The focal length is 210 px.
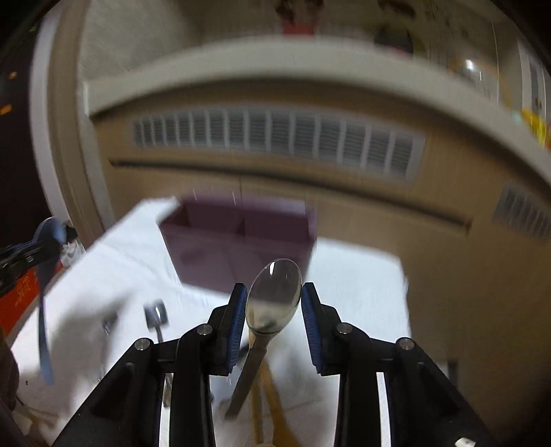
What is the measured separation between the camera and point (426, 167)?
0.826ft

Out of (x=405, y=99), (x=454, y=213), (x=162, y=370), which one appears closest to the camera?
(x=162, y=370)

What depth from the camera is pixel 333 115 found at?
0.858 ft

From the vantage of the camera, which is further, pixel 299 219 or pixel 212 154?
pixel 212 154

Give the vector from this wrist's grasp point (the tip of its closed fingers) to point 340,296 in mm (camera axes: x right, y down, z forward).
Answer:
(93, 55, 158)

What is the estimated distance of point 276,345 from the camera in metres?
0.226

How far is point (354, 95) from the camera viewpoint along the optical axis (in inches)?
9.28

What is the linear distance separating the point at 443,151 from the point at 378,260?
22.0 cm

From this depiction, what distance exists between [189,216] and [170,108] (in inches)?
8.99

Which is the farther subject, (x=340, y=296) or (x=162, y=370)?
(x=340, y=296)

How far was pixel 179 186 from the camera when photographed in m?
0.425

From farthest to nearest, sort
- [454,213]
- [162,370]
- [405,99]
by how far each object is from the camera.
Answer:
[454,213] → [405,99] → [162,370]

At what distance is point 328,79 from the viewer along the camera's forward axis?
230mm

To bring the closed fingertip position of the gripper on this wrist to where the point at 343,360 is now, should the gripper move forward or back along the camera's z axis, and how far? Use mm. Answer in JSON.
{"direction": "back", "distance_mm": 64}

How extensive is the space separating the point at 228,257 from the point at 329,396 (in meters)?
0.193

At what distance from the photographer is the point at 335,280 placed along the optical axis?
312 millimetres

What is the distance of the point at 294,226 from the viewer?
27.6 centimetres

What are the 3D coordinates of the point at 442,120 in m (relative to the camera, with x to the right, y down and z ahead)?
(0.241, -0.163, 0.203)

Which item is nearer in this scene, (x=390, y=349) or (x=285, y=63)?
(x=390, y=349)

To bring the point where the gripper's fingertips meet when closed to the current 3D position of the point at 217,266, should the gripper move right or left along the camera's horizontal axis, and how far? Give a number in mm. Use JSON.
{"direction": "left", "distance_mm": 70}

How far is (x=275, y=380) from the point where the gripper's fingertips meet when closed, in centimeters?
13.8

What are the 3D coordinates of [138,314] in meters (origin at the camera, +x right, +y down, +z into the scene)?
(-0.191, 0.114, 0.237)

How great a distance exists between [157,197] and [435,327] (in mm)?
809

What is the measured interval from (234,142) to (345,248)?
0.881 ft

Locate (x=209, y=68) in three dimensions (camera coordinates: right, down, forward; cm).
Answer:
(-10.0, -25.2, 24.2)

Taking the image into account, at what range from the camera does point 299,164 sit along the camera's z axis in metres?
0.321

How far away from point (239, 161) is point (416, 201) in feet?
1.004
